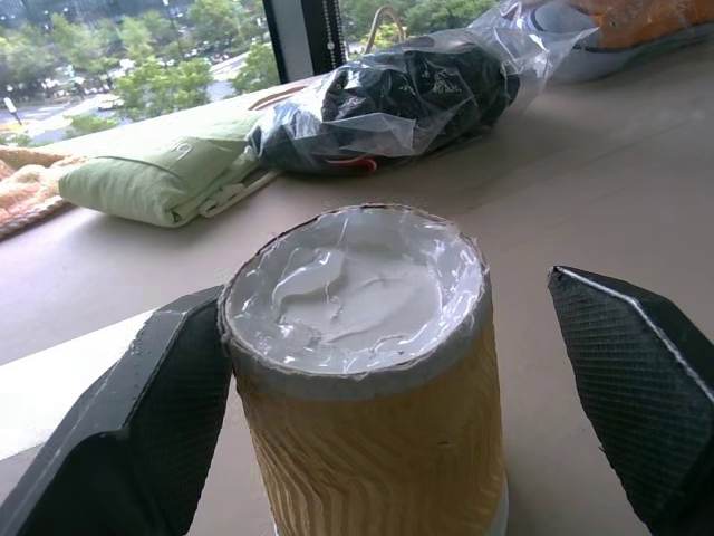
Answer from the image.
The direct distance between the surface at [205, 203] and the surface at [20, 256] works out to 13 centimeters.
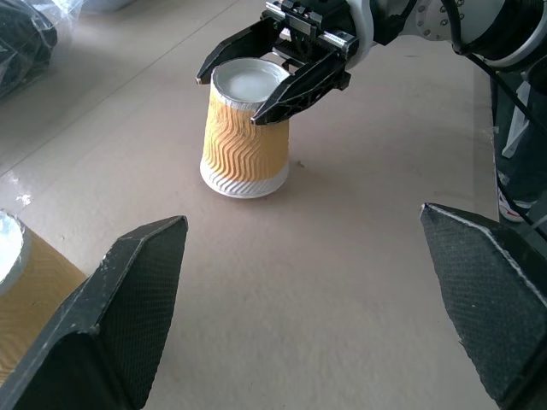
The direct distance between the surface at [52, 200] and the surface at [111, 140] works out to 8 centimeters.
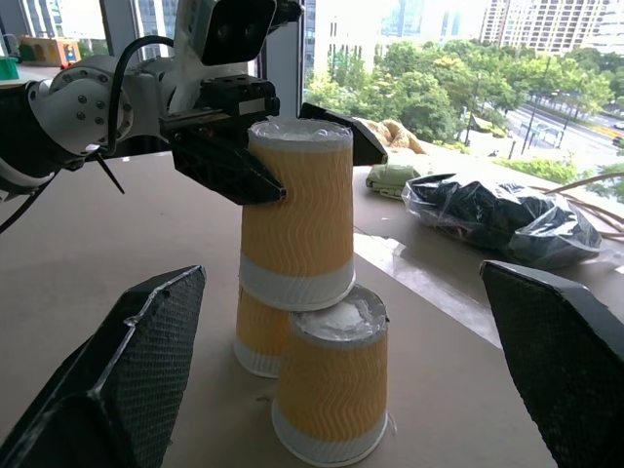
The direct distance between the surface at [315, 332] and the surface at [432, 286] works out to 22 centimeters.
